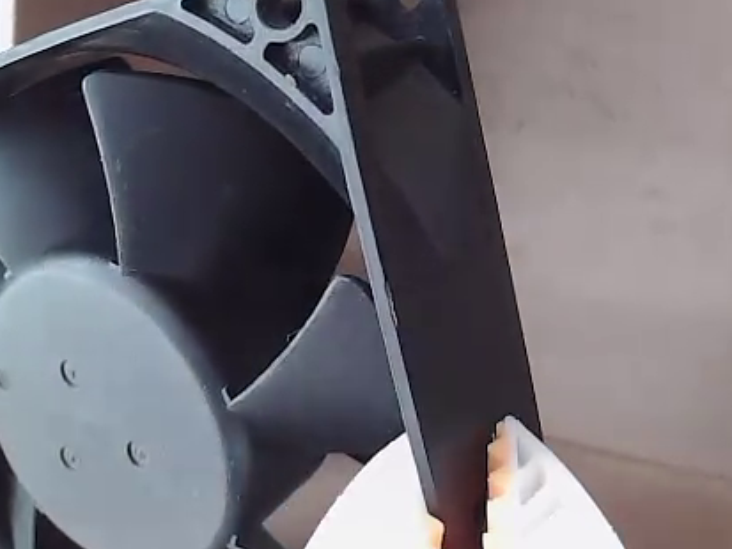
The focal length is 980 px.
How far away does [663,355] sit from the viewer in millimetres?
210

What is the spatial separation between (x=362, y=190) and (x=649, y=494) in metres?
0.124

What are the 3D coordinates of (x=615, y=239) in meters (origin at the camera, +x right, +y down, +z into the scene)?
(0.055, -0.008, 0.210)

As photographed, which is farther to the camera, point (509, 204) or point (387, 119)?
point (509, 204)

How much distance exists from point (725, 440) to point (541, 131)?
8.1 cm

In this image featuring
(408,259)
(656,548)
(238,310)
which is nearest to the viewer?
(408,259)

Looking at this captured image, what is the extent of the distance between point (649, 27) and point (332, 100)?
0.104 m

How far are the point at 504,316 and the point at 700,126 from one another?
76 mm

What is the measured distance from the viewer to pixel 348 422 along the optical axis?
14.4 cm

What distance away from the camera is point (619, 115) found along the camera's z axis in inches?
8.01

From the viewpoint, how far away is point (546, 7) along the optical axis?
0.675 ft

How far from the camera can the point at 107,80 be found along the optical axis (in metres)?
0.139

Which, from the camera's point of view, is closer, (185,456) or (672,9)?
(185,456)

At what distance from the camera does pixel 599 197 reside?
0.210 m

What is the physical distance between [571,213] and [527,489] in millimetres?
98

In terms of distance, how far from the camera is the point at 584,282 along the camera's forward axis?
21.6 cm

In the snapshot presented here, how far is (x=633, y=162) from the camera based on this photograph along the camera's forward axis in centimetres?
20.4

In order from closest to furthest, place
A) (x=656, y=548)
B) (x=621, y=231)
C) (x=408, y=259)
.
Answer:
(x=408, y=259) → (x=656, y=548) → (x=621, y=231)

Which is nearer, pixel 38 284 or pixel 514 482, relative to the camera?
pixel 514 482

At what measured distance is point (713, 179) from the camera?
196 millimetres

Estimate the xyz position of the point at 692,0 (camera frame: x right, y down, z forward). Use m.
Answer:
(0.067, -0.058, 0.189)

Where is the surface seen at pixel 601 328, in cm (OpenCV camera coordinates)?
(5.3, 1.2, 21.6)
